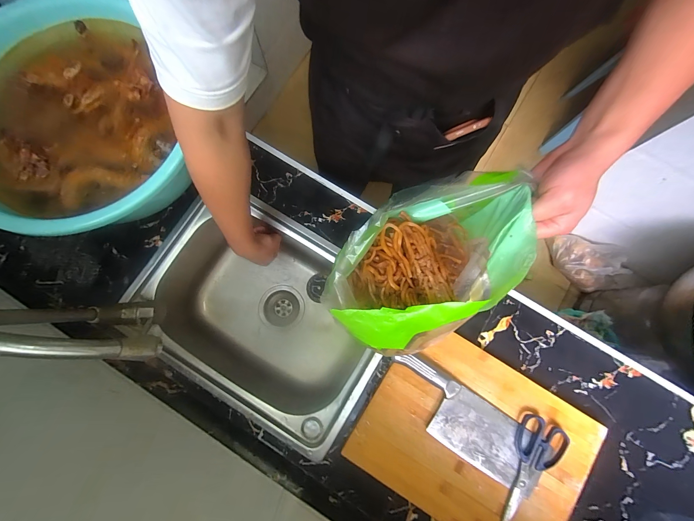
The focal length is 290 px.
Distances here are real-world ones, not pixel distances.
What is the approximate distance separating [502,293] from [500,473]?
1.145 feet

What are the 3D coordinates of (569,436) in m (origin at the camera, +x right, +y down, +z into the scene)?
(0.354, 0.280, 0.467)

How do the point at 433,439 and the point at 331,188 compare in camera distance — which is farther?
the point at 331,188

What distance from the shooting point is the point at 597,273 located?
3.606 ft

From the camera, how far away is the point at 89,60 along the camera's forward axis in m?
0.463

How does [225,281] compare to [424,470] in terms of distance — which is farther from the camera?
[225,281]

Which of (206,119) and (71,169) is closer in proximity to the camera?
(206,119)

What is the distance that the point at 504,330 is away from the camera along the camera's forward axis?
540 mm

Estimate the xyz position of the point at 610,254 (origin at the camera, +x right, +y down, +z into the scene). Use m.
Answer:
(0.962, -0.022, 1.072)

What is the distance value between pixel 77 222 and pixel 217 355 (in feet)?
1.214

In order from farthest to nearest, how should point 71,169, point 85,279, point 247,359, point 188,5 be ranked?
point 247,359
point 85,279
point 71,169
point 188,5

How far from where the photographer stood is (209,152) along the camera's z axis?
1.158 feet

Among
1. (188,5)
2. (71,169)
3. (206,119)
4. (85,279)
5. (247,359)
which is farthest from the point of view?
(247,359)

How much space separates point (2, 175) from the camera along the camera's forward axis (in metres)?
0.434

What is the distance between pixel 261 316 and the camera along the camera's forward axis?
69.3cm

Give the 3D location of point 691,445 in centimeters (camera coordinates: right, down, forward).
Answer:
(55.1, 29.6, 47.0)

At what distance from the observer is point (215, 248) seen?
2.252 ft

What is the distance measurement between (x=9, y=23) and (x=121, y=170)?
0.945ft

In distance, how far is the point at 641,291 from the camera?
93.8cm

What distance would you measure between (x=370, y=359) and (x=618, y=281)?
118.7 centimetres

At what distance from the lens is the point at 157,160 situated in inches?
18.03

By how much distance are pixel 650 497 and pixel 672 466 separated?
61mm

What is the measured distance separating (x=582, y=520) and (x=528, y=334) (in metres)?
0.283
